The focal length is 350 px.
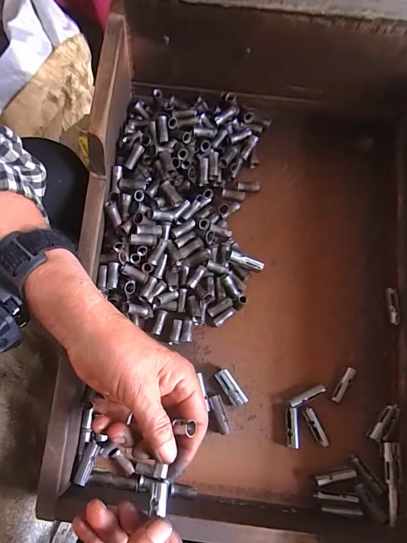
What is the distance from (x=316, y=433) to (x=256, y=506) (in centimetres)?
8.8

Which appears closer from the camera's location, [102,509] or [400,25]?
[102,509]

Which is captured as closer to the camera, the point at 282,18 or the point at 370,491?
the point at 370,491

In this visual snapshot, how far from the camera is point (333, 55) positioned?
396 millimetres

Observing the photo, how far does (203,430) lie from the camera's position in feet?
0.793

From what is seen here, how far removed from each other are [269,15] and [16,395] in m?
0.406

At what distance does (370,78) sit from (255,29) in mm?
128

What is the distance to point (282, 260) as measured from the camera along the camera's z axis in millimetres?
395

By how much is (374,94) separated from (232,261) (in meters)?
0.229

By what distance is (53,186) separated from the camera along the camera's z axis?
1.103 ft

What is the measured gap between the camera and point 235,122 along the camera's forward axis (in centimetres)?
42.6

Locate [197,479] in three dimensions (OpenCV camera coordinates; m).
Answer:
(-0.007, 0.197, 0.298)

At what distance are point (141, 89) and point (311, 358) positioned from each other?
13.72 inches

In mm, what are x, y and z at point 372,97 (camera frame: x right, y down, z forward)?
(165, -167, 435)

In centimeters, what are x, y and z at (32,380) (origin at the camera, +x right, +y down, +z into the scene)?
(-17.1, 11.1, 31.2)

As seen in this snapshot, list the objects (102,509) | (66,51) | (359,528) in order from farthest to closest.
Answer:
1. (66,51)
2. (359,528)
3. (102,509)

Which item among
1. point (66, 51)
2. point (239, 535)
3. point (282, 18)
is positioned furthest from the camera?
point (66, 51)

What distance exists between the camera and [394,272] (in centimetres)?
40.4

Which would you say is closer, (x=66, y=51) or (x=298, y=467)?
(x=298, y=467)

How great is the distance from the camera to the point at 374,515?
0.987 feet

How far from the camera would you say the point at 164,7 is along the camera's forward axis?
35.7cm

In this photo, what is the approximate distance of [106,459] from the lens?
0.293m

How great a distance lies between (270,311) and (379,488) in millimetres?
188
